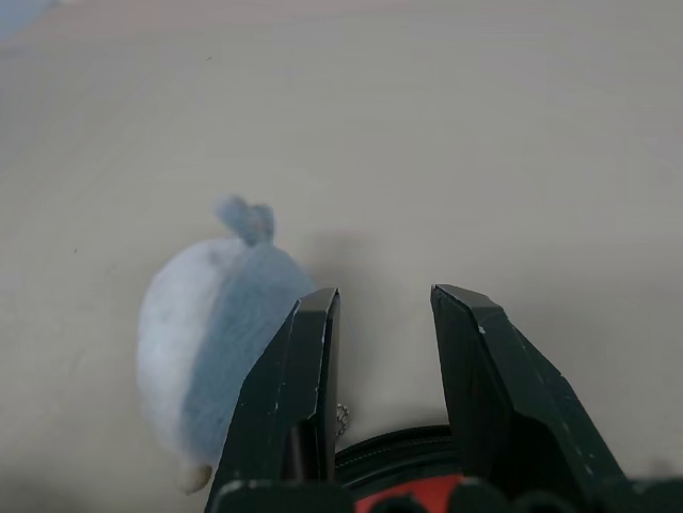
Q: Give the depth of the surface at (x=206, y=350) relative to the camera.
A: 12cm.
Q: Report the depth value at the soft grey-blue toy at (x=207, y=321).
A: 12cm.
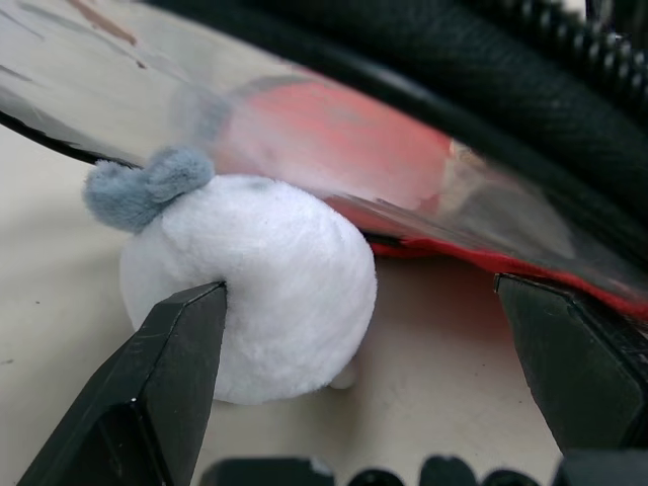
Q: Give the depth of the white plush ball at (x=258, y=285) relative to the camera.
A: 10cm.
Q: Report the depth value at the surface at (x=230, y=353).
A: 10cm.
